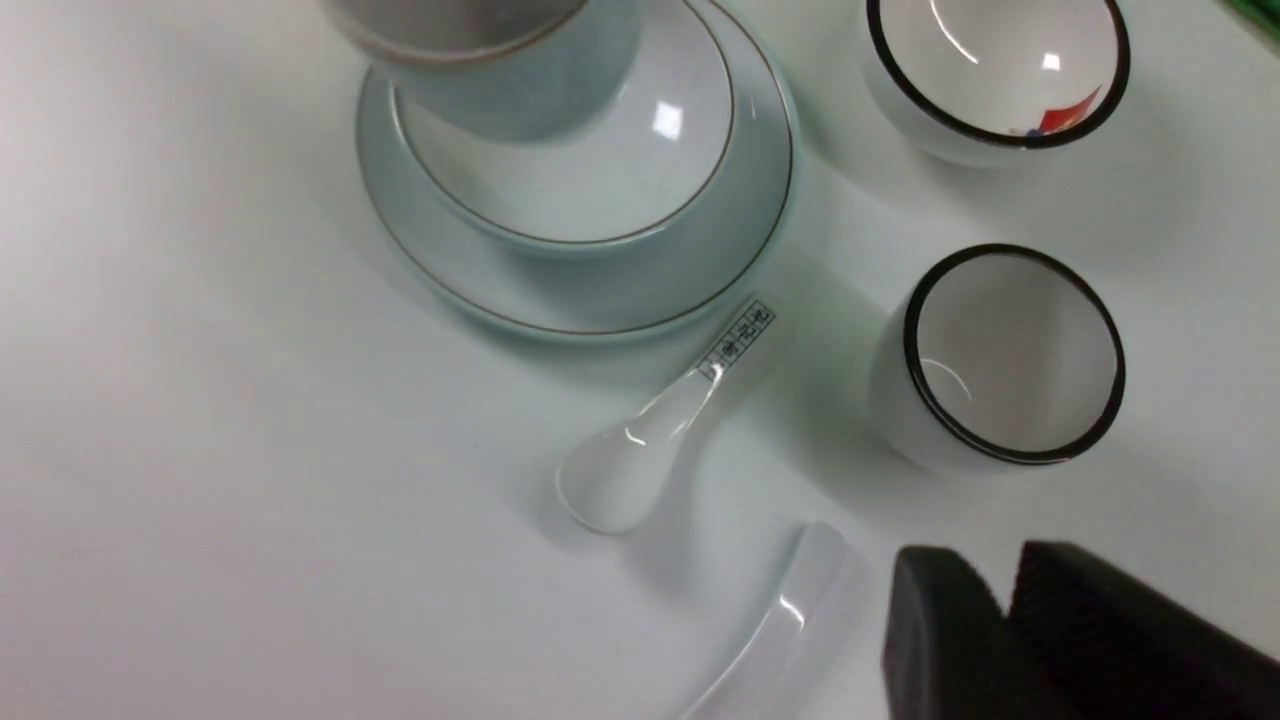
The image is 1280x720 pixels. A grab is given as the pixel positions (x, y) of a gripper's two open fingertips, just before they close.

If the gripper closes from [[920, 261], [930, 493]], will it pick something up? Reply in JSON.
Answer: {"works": true}

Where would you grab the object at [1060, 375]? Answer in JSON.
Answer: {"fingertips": [[897, 284], [1041, 483]]}

